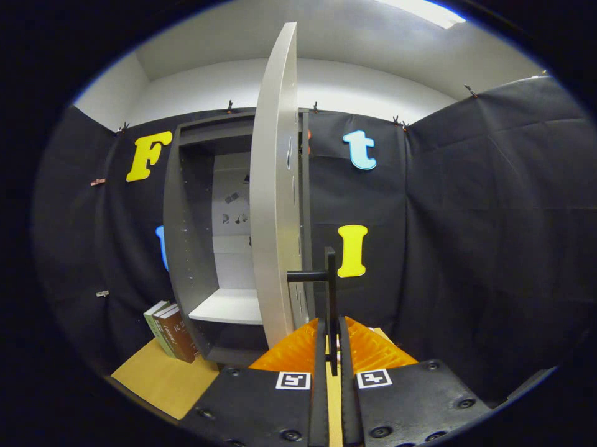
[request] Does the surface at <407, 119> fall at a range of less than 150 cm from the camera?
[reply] yes
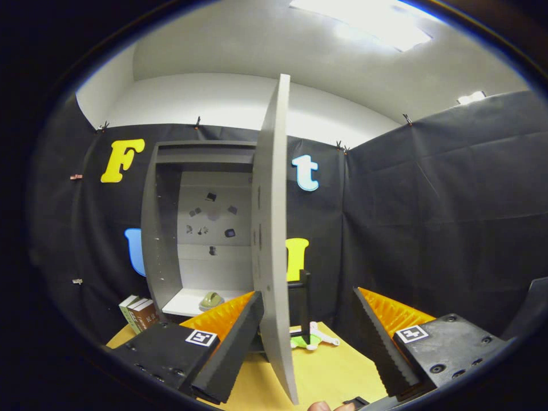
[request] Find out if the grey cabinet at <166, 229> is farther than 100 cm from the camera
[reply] no
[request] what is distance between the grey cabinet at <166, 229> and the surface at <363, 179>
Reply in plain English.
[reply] It's about 126 cm.
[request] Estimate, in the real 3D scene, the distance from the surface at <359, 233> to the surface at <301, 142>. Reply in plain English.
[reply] roughly 90 cm
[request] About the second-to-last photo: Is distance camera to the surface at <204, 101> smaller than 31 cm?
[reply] no
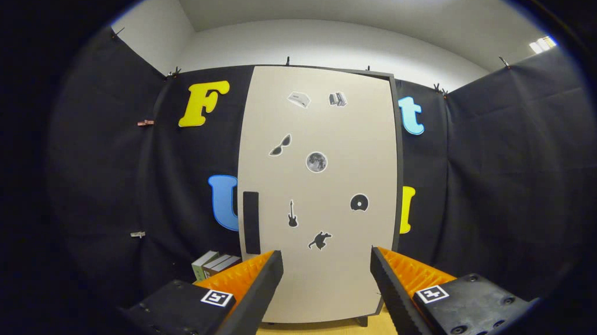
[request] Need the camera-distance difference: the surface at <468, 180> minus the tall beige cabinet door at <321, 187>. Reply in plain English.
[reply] By about 47 cm.
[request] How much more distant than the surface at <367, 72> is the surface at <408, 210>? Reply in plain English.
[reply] Looks like 56 cm.
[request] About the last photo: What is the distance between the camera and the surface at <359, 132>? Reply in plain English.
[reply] 40 cm from the camera.
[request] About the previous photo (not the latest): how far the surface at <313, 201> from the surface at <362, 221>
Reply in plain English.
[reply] 39 cm or so.
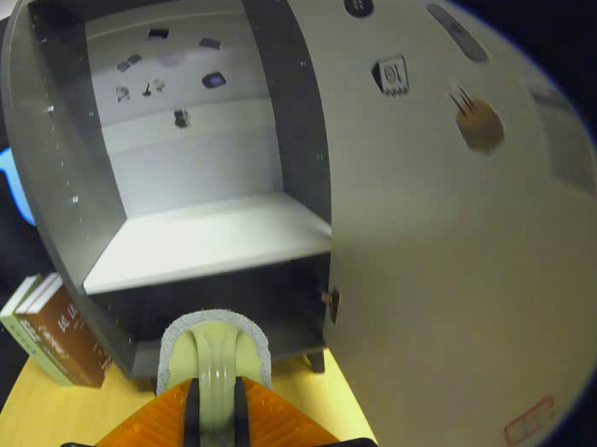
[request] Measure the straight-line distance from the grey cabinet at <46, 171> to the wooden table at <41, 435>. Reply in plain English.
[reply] About 52 cm.
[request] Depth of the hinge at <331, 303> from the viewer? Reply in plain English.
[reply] Depth: 35 cm.
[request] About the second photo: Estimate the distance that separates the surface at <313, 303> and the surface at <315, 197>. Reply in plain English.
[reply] I'd say 93 cm.
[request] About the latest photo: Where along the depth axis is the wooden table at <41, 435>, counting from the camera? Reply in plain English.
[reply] Estimated at 18 cm.
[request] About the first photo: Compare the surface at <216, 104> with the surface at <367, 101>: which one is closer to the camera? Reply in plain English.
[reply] That would be the surface at <216, 104>.
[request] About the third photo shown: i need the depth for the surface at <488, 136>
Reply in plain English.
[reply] Maybe 66 cm.
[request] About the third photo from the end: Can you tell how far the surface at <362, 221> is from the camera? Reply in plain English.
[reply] Estimated at 121 cm.
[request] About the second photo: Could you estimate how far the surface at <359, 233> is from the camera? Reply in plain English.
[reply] Roughly 122 cm from the viewpoint.
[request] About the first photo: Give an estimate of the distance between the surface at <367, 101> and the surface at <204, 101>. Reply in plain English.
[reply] 91 cm or so.
